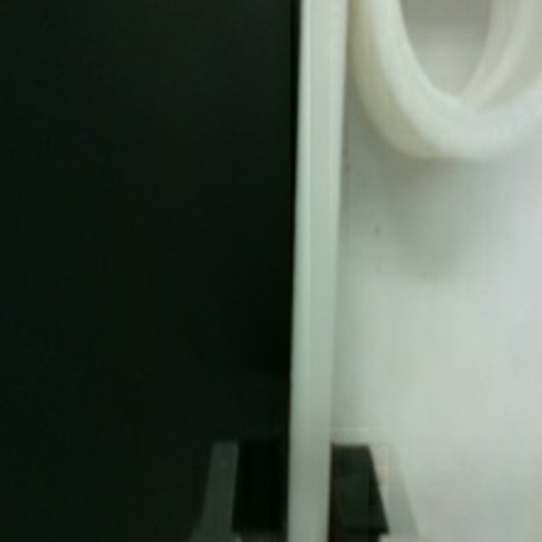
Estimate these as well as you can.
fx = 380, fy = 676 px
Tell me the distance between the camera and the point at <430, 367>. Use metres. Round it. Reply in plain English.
Somewhere near 0.09 m.

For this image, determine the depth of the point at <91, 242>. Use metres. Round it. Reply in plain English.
Estimated at 0.09 m.

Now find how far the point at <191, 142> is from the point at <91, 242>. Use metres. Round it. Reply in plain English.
My estimate is 0.03 m.

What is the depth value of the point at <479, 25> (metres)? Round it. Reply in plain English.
It's roughly 0.08 m from the lens.

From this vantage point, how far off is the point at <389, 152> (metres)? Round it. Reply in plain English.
Estimated at 0.08 m.

